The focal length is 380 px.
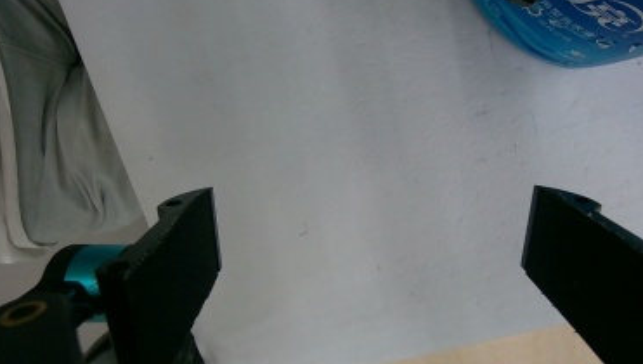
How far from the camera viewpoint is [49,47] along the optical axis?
1.280ft

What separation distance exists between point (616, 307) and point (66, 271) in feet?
0.344

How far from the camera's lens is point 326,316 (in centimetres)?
24.7

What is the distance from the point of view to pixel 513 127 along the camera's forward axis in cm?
21.6

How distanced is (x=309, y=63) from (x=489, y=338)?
0.206m

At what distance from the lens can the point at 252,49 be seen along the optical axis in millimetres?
226

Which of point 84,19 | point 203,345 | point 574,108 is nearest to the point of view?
point 574,108

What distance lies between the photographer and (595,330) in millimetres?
75

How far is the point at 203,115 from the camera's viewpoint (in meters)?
0.236

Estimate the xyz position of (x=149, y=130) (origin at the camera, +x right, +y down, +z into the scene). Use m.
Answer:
(-0.109, -0.032, 0.241)

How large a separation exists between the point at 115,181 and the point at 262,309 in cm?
22.2

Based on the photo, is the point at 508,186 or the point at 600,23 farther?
the point at 508,186

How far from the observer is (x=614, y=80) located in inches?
8.11

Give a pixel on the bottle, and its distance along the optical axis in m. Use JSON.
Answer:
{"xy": [571, 23], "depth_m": 0.153}

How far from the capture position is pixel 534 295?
0.229 meters

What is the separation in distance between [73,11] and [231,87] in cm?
10.8

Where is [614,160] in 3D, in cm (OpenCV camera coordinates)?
(17.0, -1.3, 21.2)

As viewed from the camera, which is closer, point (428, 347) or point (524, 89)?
point (524, 89)
